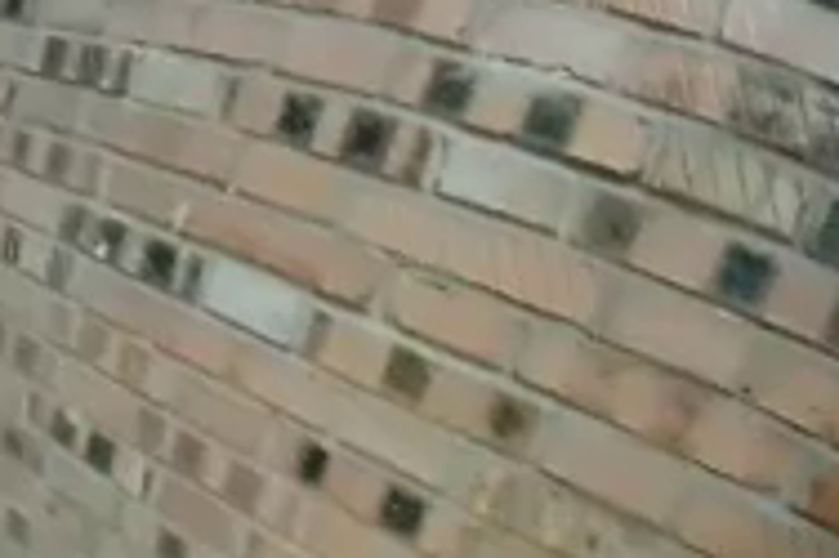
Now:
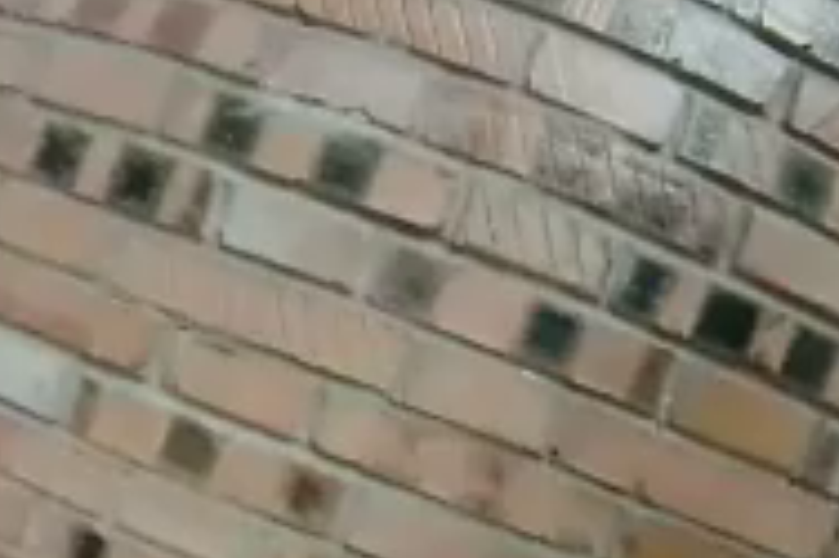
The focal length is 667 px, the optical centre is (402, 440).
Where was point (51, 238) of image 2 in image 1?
[291, 191]
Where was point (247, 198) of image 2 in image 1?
[463, 151]
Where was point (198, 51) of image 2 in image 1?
[416, 22]
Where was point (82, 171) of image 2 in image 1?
[318, 132]
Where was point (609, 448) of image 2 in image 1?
[800, 389]
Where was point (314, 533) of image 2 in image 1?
[513, 456]
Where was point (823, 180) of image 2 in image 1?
out of view
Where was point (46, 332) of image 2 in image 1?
[286, 271]
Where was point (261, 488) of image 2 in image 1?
[467, 412]
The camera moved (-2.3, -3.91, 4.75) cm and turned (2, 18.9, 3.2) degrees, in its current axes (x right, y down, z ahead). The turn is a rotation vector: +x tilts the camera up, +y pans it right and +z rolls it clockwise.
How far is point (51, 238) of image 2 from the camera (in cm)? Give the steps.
Same point in image 1: (291, 191)
Lens distortion: too large to triangulate
Estimated depth ≈ 49.0 cm
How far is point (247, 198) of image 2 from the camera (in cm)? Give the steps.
Same point in image 1: (463, 151)
Lens distortion: too large to triangulate
Estimated depth ≈ 47.5 cm
